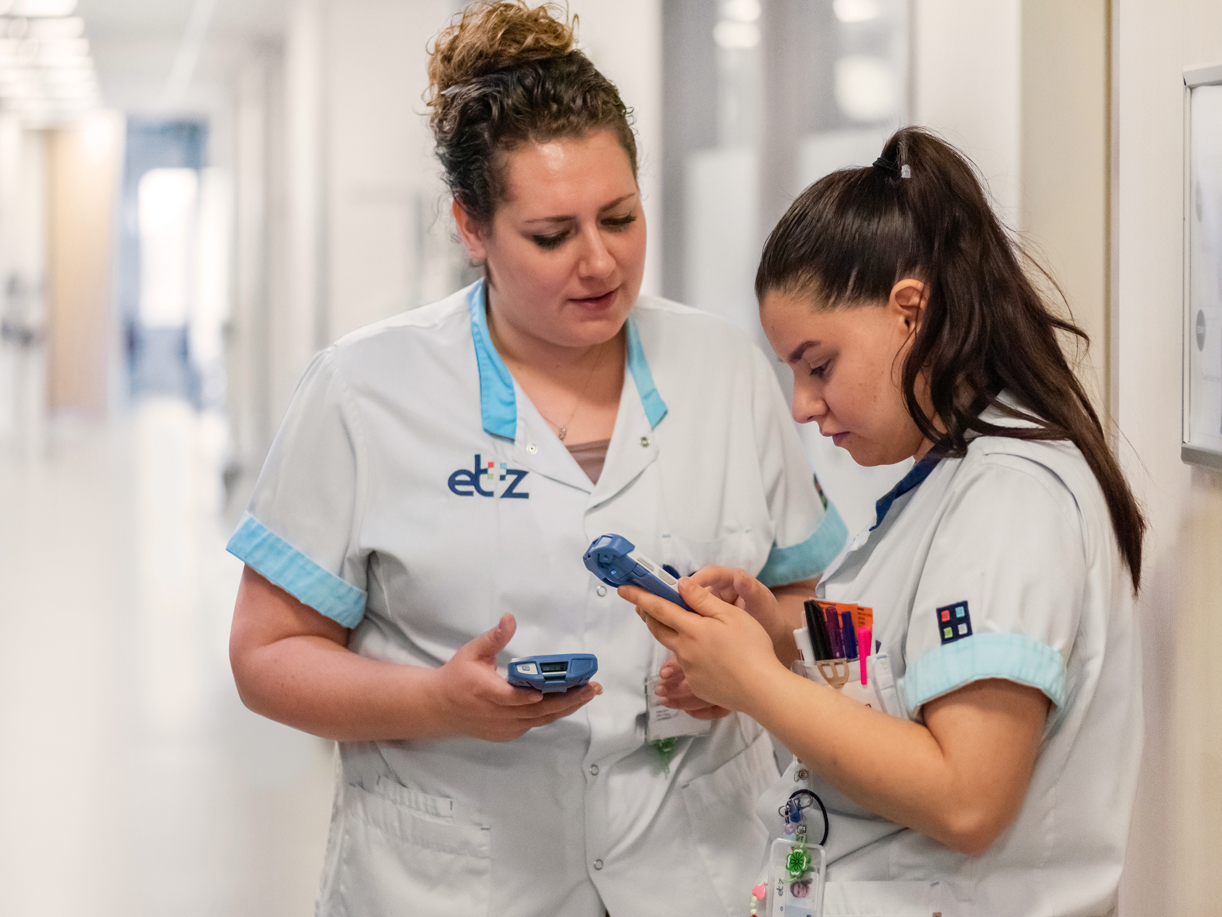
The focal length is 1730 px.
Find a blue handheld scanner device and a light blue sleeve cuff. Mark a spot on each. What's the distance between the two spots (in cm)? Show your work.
Blue handheld scanner device: at (629, 568), depth ~ 183.4 cm
Light blue sleeve cuff: at (986, 665), depth ~ 159.2 cm
Gap across the image ~ 33.4 cm
Depth gap = 183.4 - 159.2 = 24.2 cm
Total distance = sqrt(gap across the image**2 + depth gap**2) = sqrt(33.4**2 + 24.2**2) = 41.2 cm
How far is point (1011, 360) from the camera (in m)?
1.74
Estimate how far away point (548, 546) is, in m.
2.10
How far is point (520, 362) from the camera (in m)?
2.23
